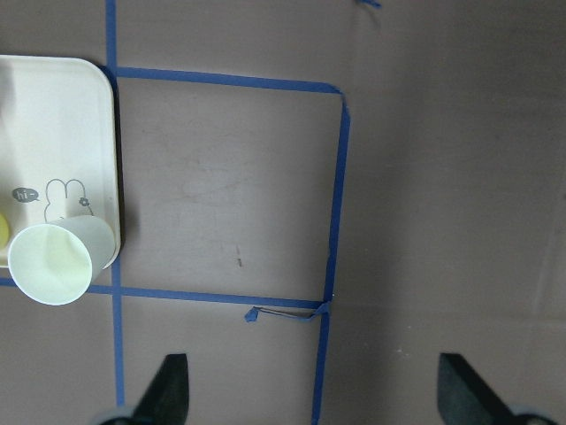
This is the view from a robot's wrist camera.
From the lens, pixel x=551, y=222 is about 44.4 centimeters away.
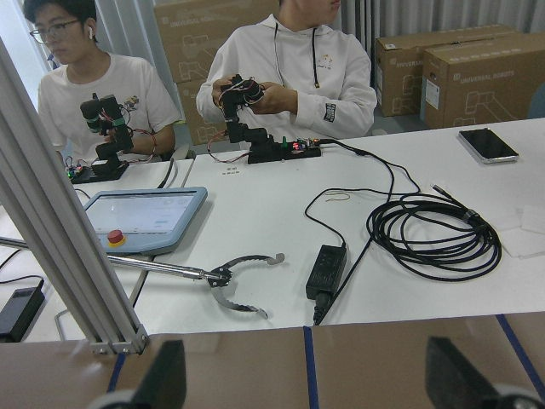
From the lens, pixel x=111, y=152 is about 107.9 centimeters away.
